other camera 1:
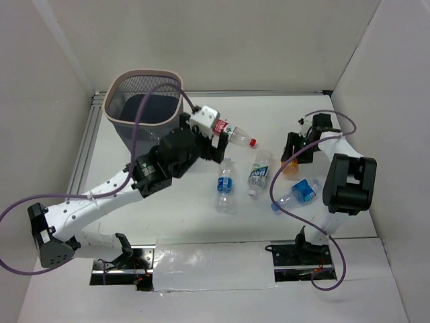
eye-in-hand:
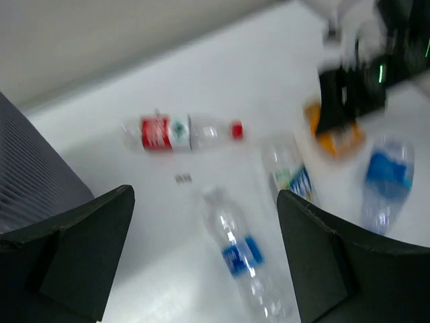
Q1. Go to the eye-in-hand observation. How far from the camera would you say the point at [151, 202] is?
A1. 48.4 cm

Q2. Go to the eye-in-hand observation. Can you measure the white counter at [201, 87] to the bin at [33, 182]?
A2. 43.5 cm

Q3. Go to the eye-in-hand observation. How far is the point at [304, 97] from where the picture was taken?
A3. 59.8 cm

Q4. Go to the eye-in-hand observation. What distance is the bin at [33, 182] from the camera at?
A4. 25.2 cm

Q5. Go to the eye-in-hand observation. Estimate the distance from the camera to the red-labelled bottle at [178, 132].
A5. 48.5 cm

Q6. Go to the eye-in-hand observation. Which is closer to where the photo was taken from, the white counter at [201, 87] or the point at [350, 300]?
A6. The point at [350, 300]

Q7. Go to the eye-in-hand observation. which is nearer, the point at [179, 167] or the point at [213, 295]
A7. The point at [213, 295]

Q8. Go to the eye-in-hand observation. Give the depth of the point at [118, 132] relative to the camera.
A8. 55.4 cm

